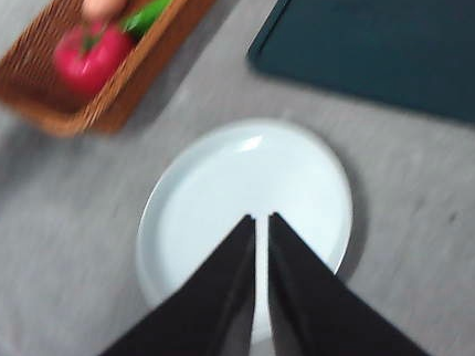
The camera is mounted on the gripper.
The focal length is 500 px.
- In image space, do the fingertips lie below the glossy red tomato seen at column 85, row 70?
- Yes.
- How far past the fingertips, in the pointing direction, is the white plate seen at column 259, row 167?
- 0.288 metres.
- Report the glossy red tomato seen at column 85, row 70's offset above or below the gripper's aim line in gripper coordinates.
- 0.075 metres down.
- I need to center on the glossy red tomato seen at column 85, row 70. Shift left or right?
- Left.
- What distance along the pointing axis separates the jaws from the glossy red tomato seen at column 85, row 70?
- 0.389 metres.
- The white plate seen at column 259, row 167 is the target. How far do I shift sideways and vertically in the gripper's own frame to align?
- 0.001 metres left and 0.135 metres down.
